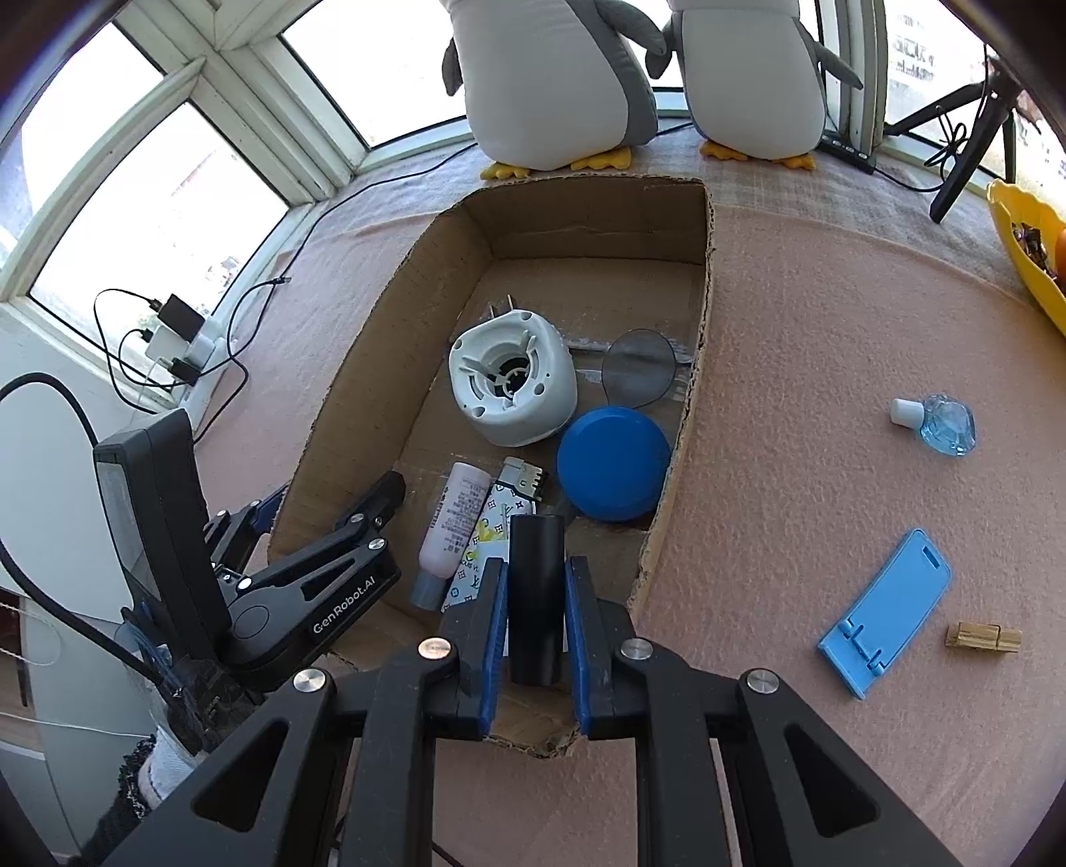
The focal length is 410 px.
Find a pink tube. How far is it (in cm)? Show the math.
Pixel: (454, 521)
Edge pixels: (418, 605), (475, 467)
Size in the image = √((475 - 418)² + (605 - 467)²) = 149 px
Physical size ≈ 7.0 cm
Depth = focal length · physical size / size in the image = 410 · 7.0 / 149 = 19.3 cm
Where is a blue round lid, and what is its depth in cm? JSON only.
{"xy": [613, 454], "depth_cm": 16.8}
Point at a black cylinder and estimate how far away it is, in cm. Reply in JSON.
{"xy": [535, 587], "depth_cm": 11.3}
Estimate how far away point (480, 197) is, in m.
0.22
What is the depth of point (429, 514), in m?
0.21
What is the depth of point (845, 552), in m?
0.14
